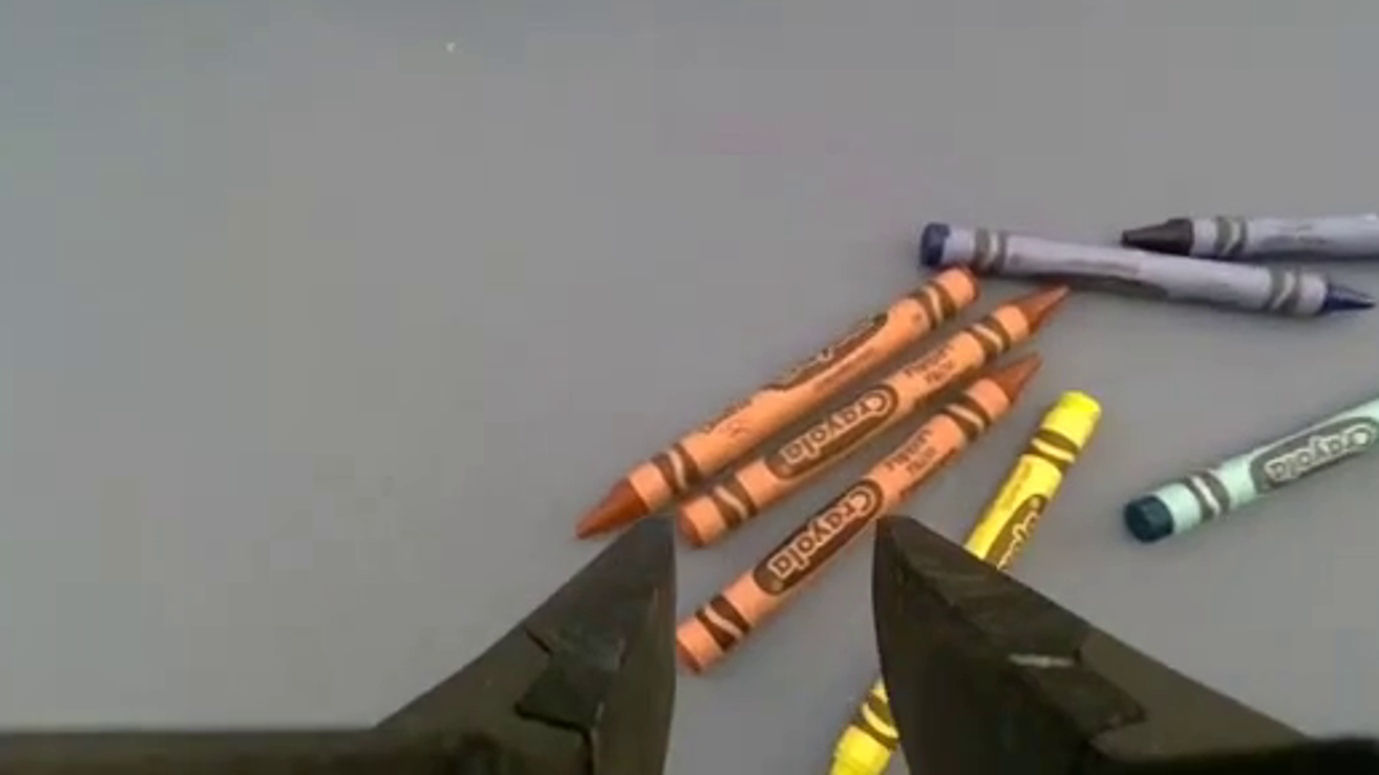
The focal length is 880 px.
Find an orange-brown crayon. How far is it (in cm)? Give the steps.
Pixel: (901, 324)
Edges: (578, 532), (973, 277)
Size in pixels = √((973 − 578)² + (532 − 277)²) = 470 px
Actual size ≈ 9.2 cm
Depth = focal length × actual size / size in pixels = 880 × 9.2 / 470 = 17.2 cm
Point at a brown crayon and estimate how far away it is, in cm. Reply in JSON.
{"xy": [800, 458], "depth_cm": 16.3}
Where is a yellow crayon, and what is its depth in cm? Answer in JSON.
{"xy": [1008, 525], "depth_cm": 16.1}
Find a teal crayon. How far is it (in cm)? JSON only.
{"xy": [1193, 501], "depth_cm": 16.3}
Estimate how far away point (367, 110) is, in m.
0.19
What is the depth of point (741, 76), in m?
0.19
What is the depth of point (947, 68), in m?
0.19
